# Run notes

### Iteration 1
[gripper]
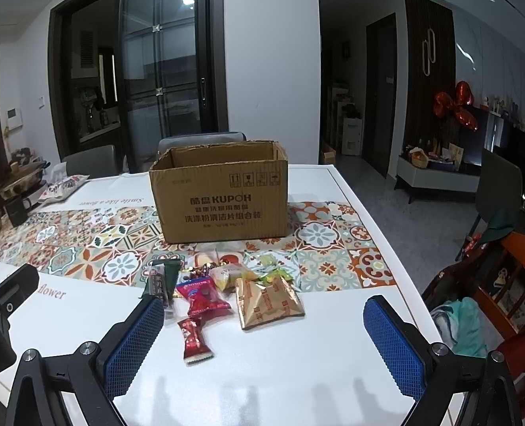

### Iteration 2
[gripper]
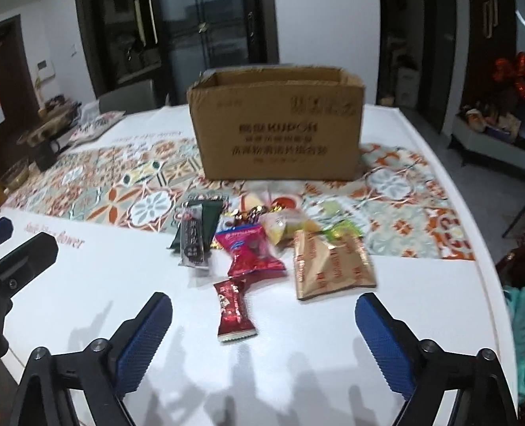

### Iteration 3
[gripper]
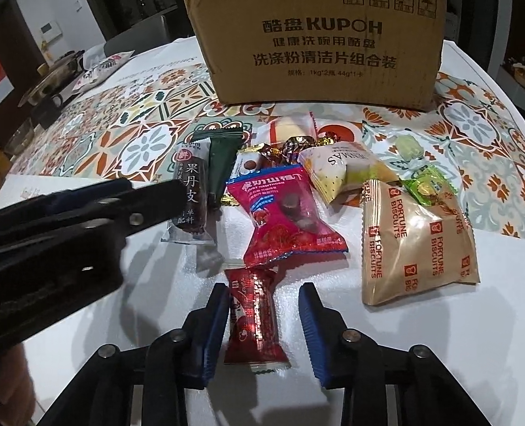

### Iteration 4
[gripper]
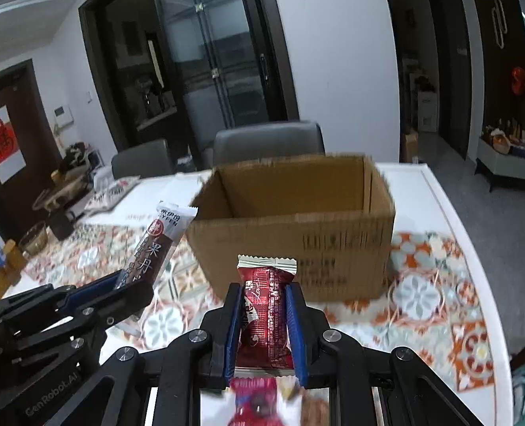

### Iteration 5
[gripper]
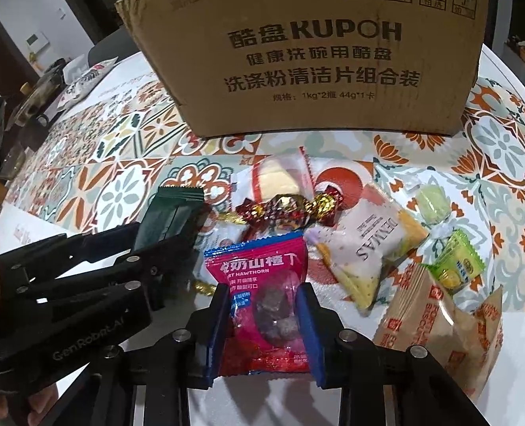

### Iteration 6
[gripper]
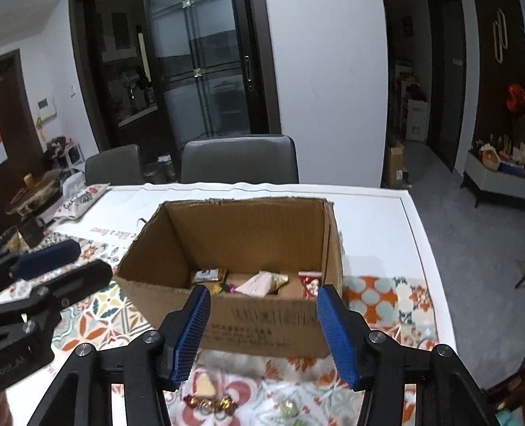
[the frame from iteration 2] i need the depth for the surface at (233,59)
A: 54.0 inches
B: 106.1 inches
A
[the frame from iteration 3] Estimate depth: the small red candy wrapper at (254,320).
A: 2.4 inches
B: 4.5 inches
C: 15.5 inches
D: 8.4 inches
B
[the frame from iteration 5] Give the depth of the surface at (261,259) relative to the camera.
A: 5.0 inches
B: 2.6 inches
A
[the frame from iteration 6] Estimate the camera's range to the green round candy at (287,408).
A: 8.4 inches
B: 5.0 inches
A
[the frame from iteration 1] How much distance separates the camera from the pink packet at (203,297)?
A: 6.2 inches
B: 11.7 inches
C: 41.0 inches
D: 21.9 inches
B
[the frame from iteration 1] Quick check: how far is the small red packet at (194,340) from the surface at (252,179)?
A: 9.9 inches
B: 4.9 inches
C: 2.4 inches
A
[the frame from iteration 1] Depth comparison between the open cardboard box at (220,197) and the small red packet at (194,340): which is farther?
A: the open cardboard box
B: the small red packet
A
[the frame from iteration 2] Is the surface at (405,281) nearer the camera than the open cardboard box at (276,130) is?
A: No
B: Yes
B
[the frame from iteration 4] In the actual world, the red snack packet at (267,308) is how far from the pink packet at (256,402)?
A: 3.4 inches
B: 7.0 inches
B
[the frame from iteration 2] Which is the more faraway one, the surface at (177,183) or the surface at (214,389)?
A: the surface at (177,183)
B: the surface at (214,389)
A
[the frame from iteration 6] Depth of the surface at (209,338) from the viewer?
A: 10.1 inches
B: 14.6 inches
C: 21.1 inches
A
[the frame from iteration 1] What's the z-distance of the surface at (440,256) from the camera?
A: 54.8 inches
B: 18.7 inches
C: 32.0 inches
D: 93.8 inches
A
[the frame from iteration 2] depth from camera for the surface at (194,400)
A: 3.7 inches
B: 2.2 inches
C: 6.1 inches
C
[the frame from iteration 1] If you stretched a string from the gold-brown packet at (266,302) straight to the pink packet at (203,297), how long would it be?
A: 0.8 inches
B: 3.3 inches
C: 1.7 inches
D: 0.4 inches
B
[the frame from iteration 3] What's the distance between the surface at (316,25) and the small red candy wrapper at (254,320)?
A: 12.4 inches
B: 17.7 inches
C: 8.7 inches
C
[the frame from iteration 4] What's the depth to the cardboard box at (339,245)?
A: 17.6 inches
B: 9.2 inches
B
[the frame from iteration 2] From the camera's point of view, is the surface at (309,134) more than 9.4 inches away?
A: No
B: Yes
B
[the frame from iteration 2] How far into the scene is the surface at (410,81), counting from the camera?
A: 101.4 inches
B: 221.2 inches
A
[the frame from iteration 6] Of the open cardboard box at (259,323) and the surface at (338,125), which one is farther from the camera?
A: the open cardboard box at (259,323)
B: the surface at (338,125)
B
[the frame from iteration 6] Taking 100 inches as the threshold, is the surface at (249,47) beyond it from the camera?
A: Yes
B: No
B
